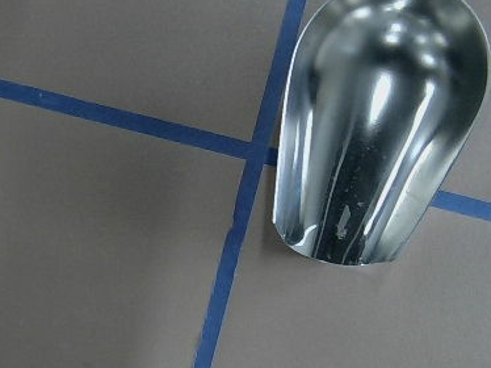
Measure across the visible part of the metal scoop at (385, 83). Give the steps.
Physical span: about 9.4 cm
Edges: (291, 59), (479, 108)
Span in the image = sqrt((479 - 291)^2 + (108 - 59)^2) = 194 px
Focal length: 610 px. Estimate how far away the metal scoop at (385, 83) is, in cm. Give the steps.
Depth = focal length * physical span / span in the image = 610 * 9.4 / 194 = 29.6 cm
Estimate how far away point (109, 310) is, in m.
0.336
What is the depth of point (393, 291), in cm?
33.3
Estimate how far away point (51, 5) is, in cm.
33.8
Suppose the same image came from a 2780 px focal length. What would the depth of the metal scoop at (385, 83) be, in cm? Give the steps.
Depth = focal length * physical span / span in the image = 2780 * 9.4 / 194 = 134.7 cm
